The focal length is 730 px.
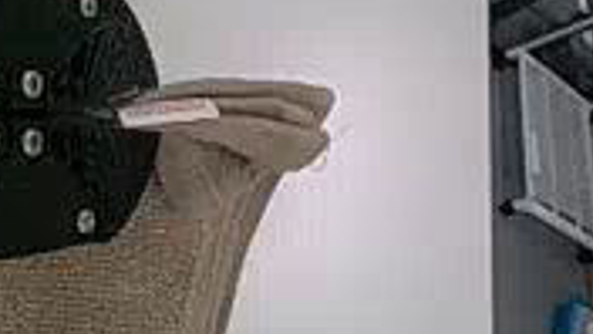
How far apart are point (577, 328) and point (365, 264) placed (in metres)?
1.669

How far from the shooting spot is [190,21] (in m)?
0.398

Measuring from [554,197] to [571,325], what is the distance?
0.362 metres

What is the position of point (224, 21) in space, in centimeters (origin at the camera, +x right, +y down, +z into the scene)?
(-3.9, -8.1, 41.3)

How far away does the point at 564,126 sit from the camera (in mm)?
2204

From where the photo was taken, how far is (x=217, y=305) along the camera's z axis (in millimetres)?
324

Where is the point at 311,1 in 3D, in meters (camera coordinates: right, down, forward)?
(0.011, -0.106, 0.465)

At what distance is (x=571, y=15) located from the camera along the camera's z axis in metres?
2.591

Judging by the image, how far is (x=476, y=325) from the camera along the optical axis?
46.1 centimetres

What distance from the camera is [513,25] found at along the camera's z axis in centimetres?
231.7

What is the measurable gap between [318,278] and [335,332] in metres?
0.029

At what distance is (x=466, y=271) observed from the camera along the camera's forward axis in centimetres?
47.2

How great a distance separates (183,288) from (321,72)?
0.590 feet

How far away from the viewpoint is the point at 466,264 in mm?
474

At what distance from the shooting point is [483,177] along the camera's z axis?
51.9cm

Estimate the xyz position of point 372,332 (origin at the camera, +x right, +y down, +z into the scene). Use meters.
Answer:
(0.043, 0.089, 0.404)

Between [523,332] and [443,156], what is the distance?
151.3 centimetres

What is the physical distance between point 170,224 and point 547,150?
1940 mm
